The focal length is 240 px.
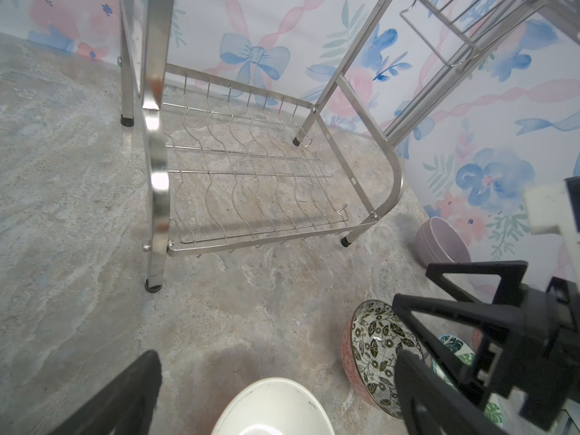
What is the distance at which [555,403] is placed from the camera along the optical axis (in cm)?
15.3

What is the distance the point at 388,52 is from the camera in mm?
590

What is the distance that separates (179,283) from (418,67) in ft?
2.428

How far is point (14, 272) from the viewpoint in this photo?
7.90 inches

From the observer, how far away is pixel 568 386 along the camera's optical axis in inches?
5.87

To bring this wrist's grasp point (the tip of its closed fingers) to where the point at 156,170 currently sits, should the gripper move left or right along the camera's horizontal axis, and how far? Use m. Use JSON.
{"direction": "left", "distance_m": 0.084}

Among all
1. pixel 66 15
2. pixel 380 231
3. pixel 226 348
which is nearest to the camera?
pixel 226 348

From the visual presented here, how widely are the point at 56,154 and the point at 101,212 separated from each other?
0.277 feet

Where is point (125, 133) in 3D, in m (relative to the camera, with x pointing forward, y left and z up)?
(0.329, 0.226, 0.107)

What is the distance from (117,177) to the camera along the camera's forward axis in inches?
11.47

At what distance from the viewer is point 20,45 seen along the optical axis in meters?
0.317

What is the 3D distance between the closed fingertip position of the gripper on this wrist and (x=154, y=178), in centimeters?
13.1

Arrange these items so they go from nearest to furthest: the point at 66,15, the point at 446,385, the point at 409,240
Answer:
the point at 446,385 → the point at 66,15 → the point at 409,240

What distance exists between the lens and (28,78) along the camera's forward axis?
0.973ft

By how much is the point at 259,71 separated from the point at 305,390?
0.525 m

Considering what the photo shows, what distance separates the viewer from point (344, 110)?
0.685 m

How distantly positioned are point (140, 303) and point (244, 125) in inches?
13.60

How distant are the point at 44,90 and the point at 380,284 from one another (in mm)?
554

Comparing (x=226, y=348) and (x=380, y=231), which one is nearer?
(x=226, y=348)

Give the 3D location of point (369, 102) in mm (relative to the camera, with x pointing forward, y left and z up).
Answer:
(695, -220, 299)

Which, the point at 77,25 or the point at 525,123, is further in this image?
the point at 525,123

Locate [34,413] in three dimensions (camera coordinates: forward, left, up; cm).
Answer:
(16.7, 18.7, -13.4)

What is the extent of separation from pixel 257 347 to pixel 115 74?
0.430 meters

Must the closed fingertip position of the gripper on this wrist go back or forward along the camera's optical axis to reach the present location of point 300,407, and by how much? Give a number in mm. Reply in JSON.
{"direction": "forward", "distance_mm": 129}

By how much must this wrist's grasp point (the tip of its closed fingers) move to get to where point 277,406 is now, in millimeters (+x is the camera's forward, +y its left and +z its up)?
(132, 7, -113)

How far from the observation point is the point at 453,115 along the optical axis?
2.251 feet

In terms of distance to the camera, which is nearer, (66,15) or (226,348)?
(226,348)
